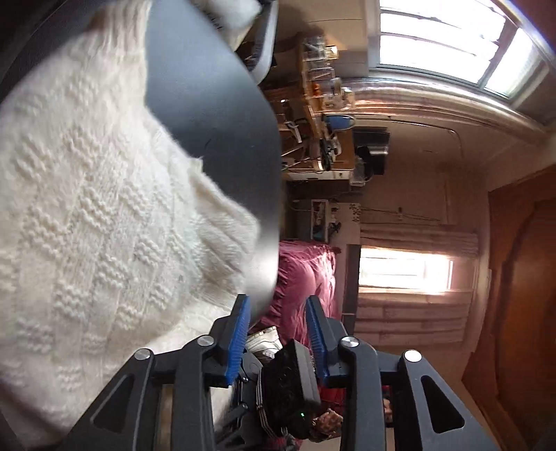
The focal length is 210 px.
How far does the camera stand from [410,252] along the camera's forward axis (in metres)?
2.439

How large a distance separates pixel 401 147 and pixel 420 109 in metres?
1.075

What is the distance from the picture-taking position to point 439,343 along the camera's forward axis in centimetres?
220.5

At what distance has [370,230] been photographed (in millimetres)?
2606

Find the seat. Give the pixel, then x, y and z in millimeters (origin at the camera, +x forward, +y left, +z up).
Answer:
(222, 115), at (315, 96, 222)

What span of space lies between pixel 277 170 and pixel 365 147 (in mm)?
2019

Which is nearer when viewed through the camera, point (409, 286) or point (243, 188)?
point (243, 188)

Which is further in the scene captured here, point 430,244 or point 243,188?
point 430,244

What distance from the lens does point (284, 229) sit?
7.827ft

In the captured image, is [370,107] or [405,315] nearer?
[370,107]

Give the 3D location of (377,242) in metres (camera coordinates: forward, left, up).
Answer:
(2.577, -1.317, -0.009)

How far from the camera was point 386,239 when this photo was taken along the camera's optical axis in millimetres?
2541

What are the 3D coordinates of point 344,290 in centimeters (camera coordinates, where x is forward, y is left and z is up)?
(268.3, -89.0, -65.2)

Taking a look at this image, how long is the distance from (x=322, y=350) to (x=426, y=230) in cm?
301.9

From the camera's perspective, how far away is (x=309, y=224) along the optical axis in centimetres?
264.9

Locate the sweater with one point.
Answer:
(87, 208)

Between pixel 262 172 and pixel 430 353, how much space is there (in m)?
3.440

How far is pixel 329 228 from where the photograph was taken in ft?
8.797

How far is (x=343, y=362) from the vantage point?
0.232 ft
